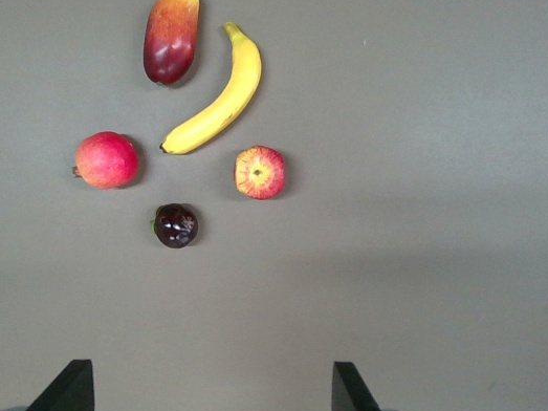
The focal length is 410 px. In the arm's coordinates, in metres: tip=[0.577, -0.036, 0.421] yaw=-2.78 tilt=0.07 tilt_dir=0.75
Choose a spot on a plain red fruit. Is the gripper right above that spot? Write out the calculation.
Plain red fruit: at (107, 160)
Spot straight below the gripper: (249, 238)
Offset right in the picture ≈ -0.177 m
Offset up in the picture ≈ 0.111 m
Picture right, in the arm's axes = (cos(yaw), sin(yaw)) = (cos(-2.78), sin(-2.78)) = (-0.935, -0.354)
Picture up, in the arm's axes = (-sin(yaw), cos(yaw)) = (0.354, -0.935)
Move = offset right * picture right + offset up * picture up = -0.177 * (-0.935, -0.354) + 0.111 * (0.354, -0.935) = (0.205, -0.041) m
New position = tip + move = (0.577, -0.036) + (0.205, -0.041) = (0.782, -0.077) m
Length of the move = sqrt(0.205^2 + (-0.041)^2) = 0.209 m
Lined up (within 0.02 m)? 0.209 >= 0.02, so no
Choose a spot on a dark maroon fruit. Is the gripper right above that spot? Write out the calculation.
Dark maroon fruit: at (175, 224)
Spot straight below the gripper: (249, 238)
Offset right in the picture ≈ -0.096 m
Offset up in the picture ≈ 0.027 m
Picture right, in the arm's axes = (cos(yaw), sin(yaw)) = (cos(-2.78), sin(-2.78)) = (-0.935, -0.354)
Picture up, in the arm's axes = (-sin(yaw), cos(yaw)) = (0.354, -0.935)
Move = offset right * picture right + offset up * picture up = -0.096 * (-0.935, -0.354) + 0.027 * (0.354, -0.935) = (0.099, 0.009) m
New position = tip + move = (0.577, -0.036) + (0.099, 0.009) = (0.676, -0.027) m
Length of the move = sqrt(0.099^2 + 0.009^2) = 0.099 m
Lined up (within 0.02 m)? 0.099 >= 0.02, so no
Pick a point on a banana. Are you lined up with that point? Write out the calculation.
Banana: at (200, 129)
Spot straight below the gripper: (249, 238)
Offset right in the picture ≈ -0.062 m
Offset up in the picture ≈ 0.151 m
Picture right, in the arm's axes = (cos(yaw), sin(yaw)) = (cos(-2.78), sin(-2.78)) = (-0.935, -0.354)
Picture up, in the arm's axes = (-sin(yaw), cos(yaw)) = (0.354, -0.935)
Move = offset right * picture right + offset up * picture up = -0.062 * (-0.935, -0.354) + 0.151 * (0.354, -0.935) = (0.111, -0.119) m
New position = tip + move = (0.577, -0.036) + (0.111, -0.119) = (0.688, -0.155) m
Length of the move = sqrt(0.111^2 + (-0.119)^2) = 0.163 m
Lined up (within 0.02 m)? 0.163 >= 0.02, so no
